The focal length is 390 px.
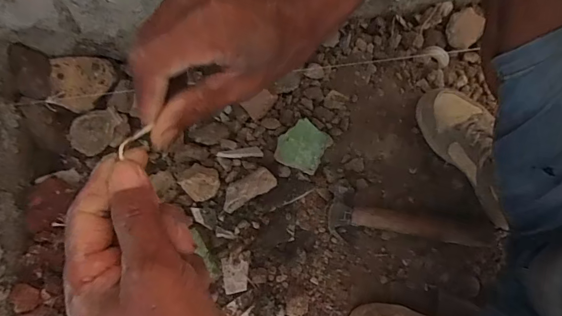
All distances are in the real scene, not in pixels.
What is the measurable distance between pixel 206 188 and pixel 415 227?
34.0 centimetres

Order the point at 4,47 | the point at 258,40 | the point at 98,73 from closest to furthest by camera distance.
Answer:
the point at 258,40 → the point at 4,47 → the point at 98,73

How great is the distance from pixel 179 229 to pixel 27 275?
1.717 feet

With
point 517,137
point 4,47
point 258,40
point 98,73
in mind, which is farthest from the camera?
point 98,73

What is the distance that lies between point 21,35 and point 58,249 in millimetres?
326

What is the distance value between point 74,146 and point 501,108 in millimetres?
628

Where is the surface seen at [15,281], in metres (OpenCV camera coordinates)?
(-0.389, 0.181, 0.565)

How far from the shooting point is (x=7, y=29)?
540 millimetres

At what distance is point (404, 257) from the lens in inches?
24.62

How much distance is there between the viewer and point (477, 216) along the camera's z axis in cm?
63.6

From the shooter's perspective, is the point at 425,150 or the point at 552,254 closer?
the point at 552,254

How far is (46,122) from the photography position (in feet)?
2.12

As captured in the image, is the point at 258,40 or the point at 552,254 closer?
the point at 258,40

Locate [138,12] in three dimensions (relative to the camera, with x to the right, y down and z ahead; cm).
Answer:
(-20.5, -20.9, 55.2)

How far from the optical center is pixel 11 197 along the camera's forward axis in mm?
589

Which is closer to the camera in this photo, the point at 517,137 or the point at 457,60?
the point at 517,137

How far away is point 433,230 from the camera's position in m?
0.61

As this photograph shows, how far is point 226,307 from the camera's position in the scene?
1.956 feet

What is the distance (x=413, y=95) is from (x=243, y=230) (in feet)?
1.25

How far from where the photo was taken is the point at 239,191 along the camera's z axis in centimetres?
60.6

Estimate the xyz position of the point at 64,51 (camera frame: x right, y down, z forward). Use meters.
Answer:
(-0.361, -0.177, 0.643)

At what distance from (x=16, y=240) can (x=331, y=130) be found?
0.53m

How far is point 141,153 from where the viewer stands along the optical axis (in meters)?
0.21
